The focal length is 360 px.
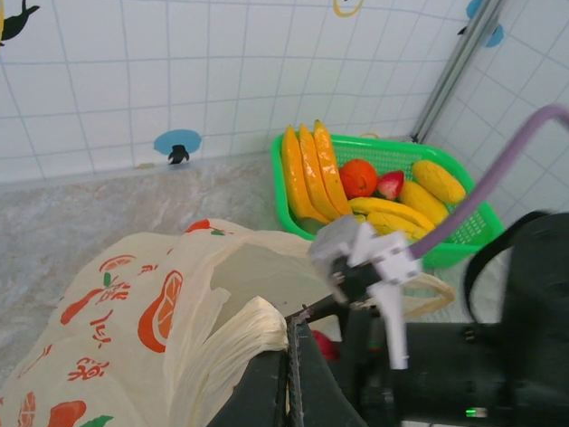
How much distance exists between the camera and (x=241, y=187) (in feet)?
2.188

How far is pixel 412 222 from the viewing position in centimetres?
62.9

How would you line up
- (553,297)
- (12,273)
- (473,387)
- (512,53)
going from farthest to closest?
(512,53) > (12,273) > (473,387) > (553,297)

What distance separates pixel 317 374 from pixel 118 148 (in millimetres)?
661

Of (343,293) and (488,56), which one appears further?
(488,56)

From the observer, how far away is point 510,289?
14.9 centimetres

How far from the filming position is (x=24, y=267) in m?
0.474

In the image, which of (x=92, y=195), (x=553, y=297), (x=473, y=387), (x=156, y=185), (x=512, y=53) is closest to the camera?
(x=553, y=297)

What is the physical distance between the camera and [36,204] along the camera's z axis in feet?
1.803

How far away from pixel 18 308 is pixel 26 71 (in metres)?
0.323

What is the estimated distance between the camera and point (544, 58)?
0.680 m

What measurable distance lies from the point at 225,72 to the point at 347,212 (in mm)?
323

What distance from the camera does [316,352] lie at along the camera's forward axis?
7.3 centimetres

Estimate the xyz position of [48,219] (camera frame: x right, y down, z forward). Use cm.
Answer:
(-36.1, 0.9, 53.4)

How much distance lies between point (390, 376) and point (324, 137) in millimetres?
496

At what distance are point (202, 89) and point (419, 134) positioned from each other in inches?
23.45

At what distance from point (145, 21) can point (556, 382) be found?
59.2 cm

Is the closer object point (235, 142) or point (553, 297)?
point (553, 297)

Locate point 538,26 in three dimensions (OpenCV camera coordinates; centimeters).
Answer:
(48.7, -35.8, 68.0)

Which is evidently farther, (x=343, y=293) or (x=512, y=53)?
(x=512, y=53)

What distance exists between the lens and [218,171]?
0.685 m

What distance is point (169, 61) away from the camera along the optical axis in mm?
563

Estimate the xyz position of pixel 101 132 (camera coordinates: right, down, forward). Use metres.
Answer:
(-0.311, -0.138, 0.597)
